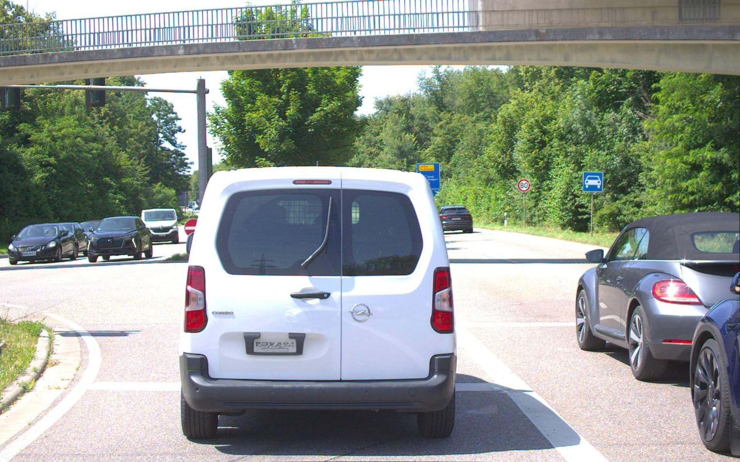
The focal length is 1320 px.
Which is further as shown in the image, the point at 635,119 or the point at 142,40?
the point at 635,119

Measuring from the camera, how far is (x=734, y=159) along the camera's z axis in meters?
45.4

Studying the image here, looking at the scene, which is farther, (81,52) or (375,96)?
(375,96)

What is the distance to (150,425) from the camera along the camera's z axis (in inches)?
364

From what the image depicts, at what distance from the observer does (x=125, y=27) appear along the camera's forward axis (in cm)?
3888

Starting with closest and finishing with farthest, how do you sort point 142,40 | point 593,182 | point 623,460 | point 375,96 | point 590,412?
point 623,460 < point 590,412 < point 142,40 < point 593,182 < point 375,96

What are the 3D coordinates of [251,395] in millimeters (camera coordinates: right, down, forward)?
(-701, 1014, 7968)

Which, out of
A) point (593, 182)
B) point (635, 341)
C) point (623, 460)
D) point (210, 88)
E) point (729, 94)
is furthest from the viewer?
point (593, 182)

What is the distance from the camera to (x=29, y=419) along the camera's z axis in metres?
9.46

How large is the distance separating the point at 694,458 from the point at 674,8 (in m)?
30.6

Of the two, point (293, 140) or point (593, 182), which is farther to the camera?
point (593, 182)

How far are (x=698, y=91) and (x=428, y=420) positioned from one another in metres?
41.1

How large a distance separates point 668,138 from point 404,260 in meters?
40.2

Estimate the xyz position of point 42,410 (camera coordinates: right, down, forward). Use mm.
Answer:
(-2455, 1384, 9982)

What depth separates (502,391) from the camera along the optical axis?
36.4ft

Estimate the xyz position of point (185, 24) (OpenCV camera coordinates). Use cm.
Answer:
(-529, -581, 3828)

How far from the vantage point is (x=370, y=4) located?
120 feet

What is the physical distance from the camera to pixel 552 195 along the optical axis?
2987 inches

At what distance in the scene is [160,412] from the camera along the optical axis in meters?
9.94

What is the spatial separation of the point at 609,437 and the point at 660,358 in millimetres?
2652

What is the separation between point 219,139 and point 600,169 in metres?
22.6

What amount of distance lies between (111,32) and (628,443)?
35.6m

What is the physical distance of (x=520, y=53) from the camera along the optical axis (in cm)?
3638
